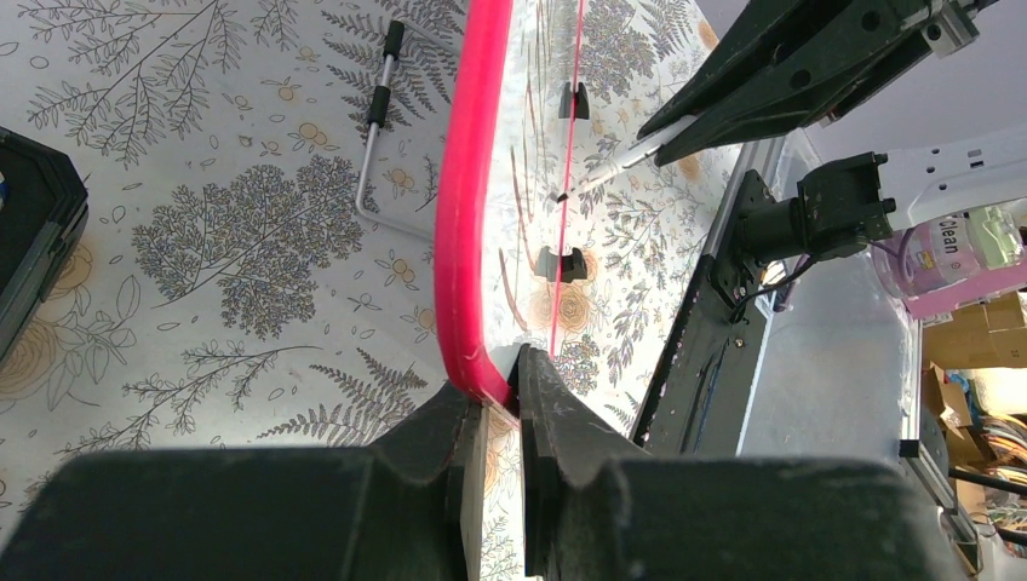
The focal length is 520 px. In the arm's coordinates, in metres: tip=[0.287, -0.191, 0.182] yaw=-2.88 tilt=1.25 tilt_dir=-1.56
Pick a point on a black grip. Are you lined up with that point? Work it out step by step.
Black grip: pixel (394, 39)
Spot straight below the gripper: (322, 403)
Gap right in the picture ≈ 0.016 m
Gap up in the picture ≈ 0.241 m
Picture right, in the arm's axes = (cos(yaw), sin(yaw)) = (cos(-2.88), sin(-2.88)) = (-0.966, -0.259)
Picture up, in the arm's axes = (-sin(yaw), cos(yaw)) = (0.259, -0.966)
Move = gap right * picture right + gap up * picture up = 0.016 * (-0.966, -0.259) + 0.241 * (0.259, -0.966) = (0.047, -0.237) m
Goal = tip + move = (0.287, -0.191) + (0.047, -0.237) = (0.334, -0.428) m
Distance to move = sqrt(0.047^2 + (-0.237)^2) = 0.242 m
Lined up (within 0.02 m)? 0.242 >= 0.02, so no
